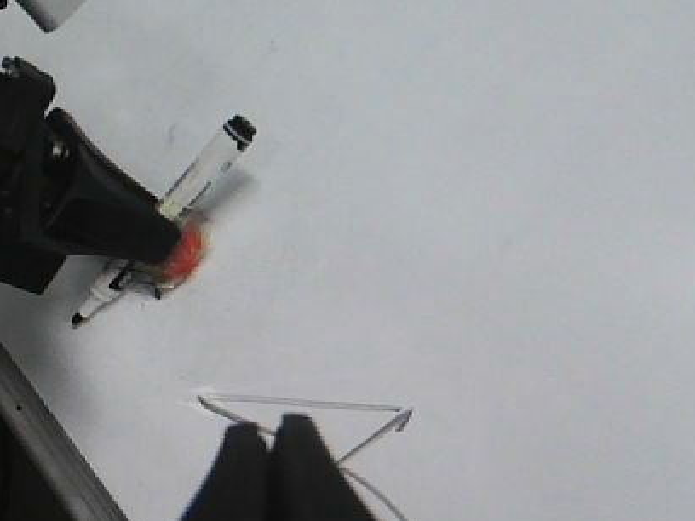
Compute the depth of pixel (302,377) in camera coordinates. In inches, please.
Around 14.5 inches.
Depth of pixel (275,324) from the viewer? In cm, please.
Its depth is about 38.1 centimeters.
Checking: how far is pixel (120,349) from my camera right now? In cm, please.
Looks like 40.1 centimeters.
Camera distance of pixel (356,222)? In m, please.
I'd estimate 0.388 meters.
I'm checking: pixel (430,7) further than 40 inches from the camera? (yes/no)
no
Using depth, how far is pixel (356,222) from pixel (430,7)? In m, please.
The distance is about 0.118 meters.
